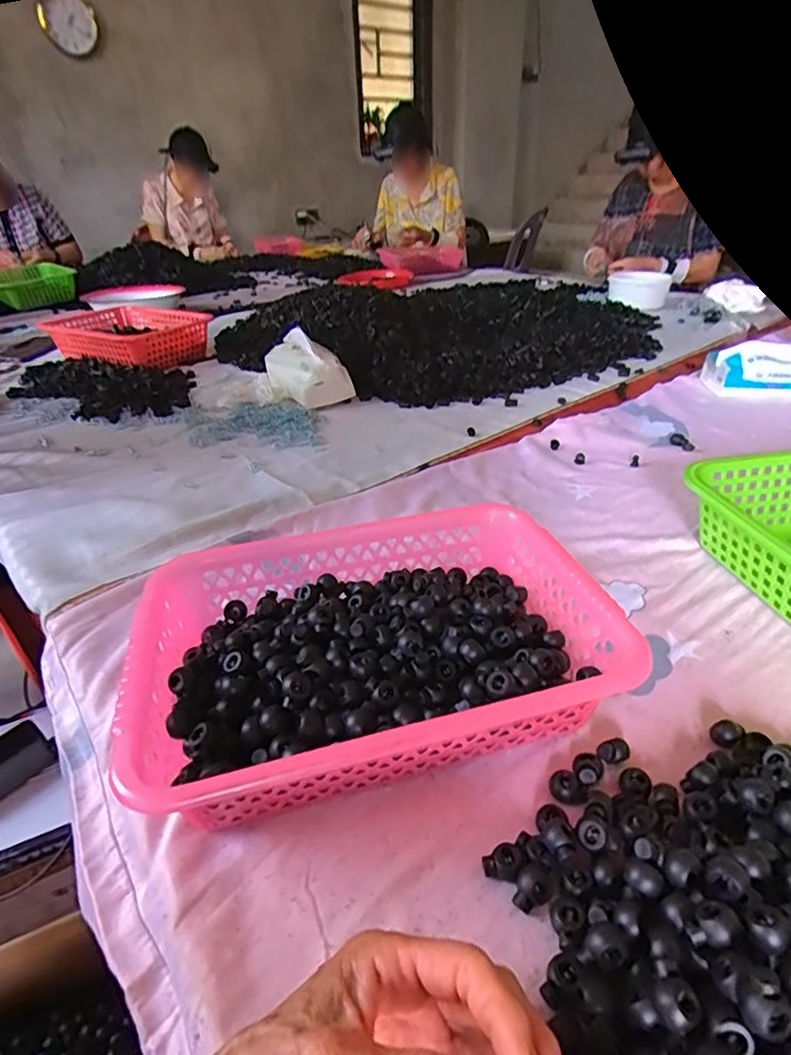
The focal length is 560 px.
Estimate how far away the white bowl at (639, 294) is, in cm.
147.8
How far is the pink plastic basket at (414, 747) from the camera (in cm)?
39.5
